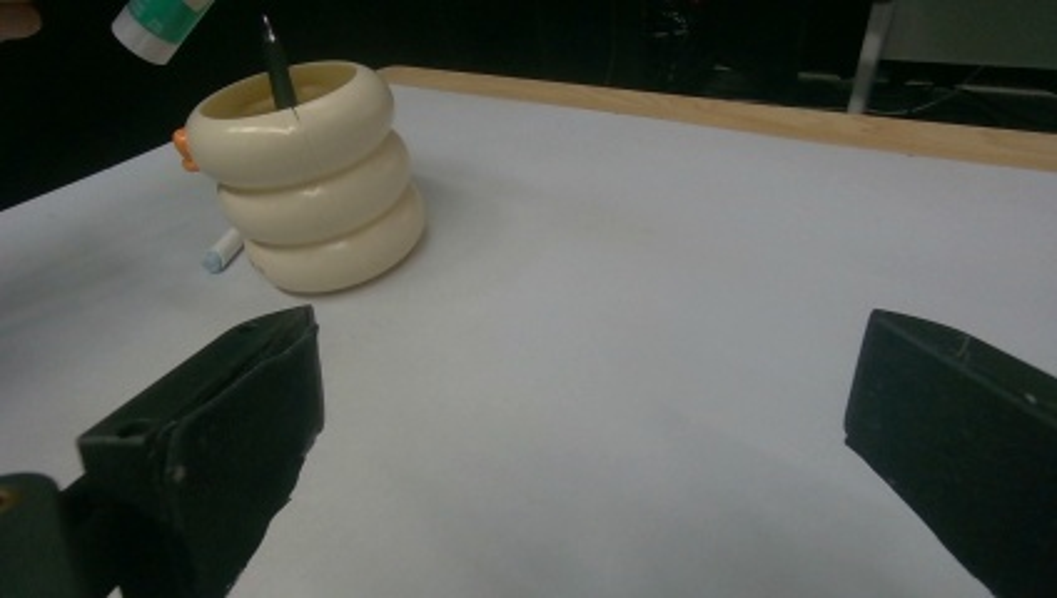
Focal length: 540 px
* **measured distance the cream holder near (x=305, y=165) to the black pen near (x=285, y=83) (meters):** 0.071
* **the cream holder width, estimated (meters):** 0.093
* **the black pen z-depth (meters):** 0.286
